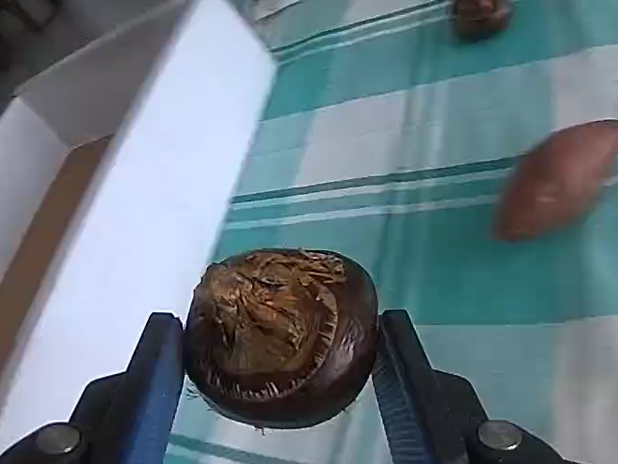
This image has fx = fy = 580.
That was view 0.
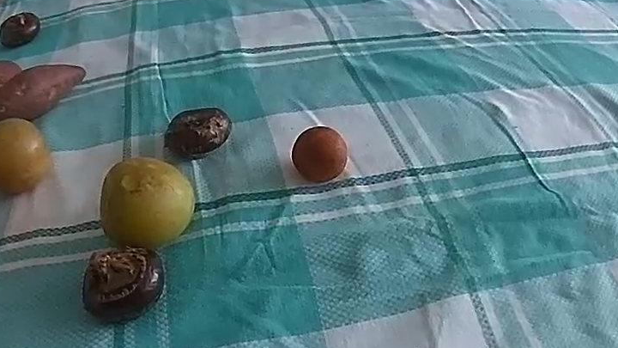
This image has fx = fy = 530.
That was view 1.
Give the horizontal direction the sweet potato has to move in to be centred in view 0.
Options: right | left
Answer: left
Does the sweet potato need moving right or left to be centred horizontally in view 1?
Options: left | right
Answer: right
